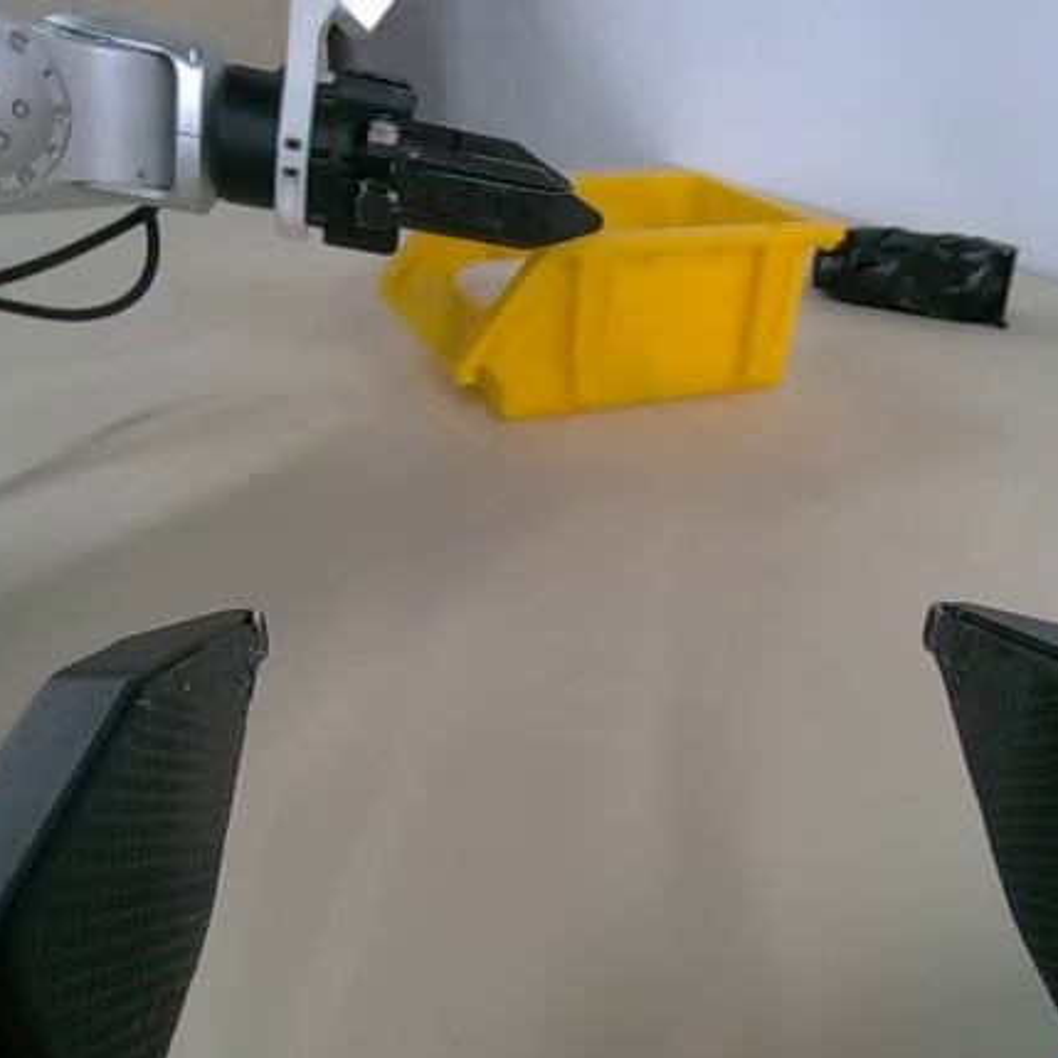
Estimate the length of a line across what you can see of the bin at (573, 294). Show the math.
Actual size ≈ 18.2 cm
Edge pixels: (403, 316), (807, 265)
Apparent size = sqrt((807 - 403)^2 + (316 - 265)^2) = 407 px
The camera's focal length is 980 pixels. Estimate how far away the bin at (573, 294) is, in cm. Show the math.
Distance from the camera = focal length * actual size / apparent size = 980 * 18.2 / 407 = 43.8 cm
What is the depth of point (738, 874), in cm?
21.7
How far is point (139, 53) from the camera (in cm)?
30.8
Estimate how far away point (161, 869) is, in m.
0.074
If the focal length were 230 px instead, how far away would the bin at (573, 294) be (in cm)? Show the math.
Distance from the camera = focal length * actual size / apparent size = 230 * 18.2 / 407 = 10.3 cm
